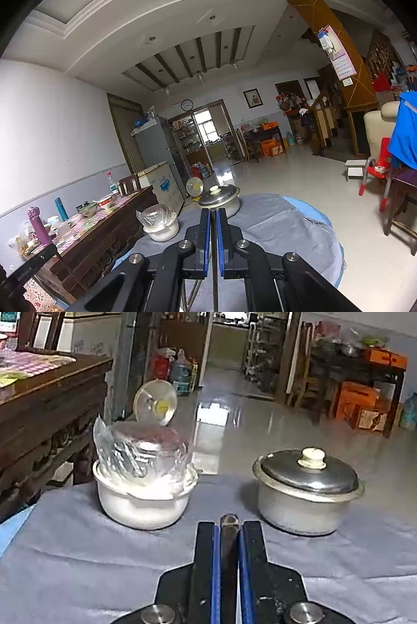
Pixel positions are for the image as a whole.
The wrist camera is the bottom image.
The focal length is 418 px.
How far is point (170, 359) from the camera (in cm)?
449.7
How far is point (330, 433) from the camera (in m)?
4.00
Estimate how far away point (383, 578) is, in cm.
63.2
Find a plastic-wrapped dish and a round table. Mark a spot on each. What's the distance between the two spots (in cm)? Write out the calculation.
Plastic-wrapped dish: pixel (144, 453), depth ~ 64.8 cm
Round table: pixel (358, 572), depth ~ 64.4 cm
Offset in the image plane ~ 40.6 cm
Depth offset = 64.8 - 64.4 = 0.4 cm
Total distance = sqrt(offset in the image plane**2 + depth offset**2) = sqrt(40.6**2 + 0.4**2) = 40.6 cm
